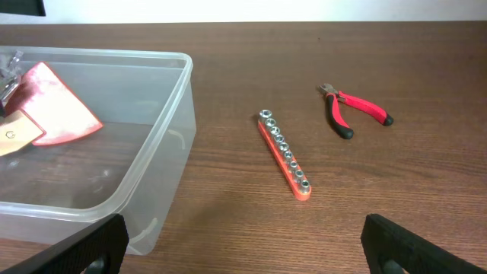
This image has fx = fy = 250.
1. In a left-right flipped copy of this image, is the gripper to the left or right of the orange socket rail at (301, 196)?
right
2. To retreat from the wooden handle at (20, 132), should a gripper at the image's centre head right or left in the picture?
right
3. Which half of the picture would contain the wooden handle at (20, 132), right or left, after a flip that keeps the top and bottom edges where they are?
right
